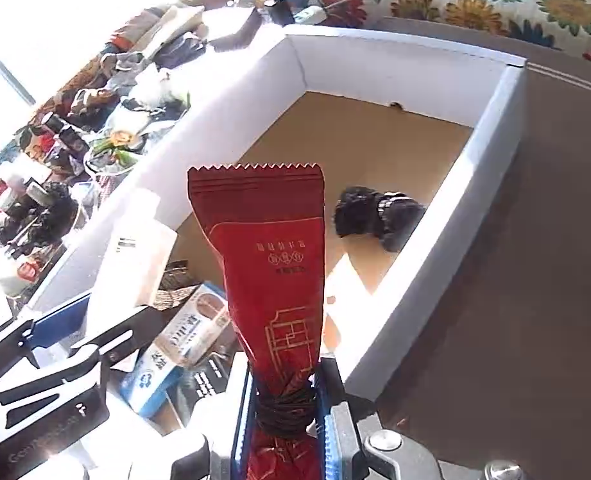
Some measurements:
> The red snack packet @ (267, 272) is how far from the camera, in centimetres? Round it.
10 cm
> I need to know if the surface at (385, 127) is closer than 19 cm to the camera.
nope
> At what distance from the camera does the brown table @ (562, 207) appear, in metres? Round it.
0.32 m
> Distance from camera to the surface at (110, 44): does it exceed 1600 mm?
nope
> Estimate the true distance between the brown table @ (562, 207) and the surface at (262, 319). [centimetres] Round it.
35 cm
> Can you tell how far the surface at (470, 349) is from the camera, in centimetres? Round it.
28 cm
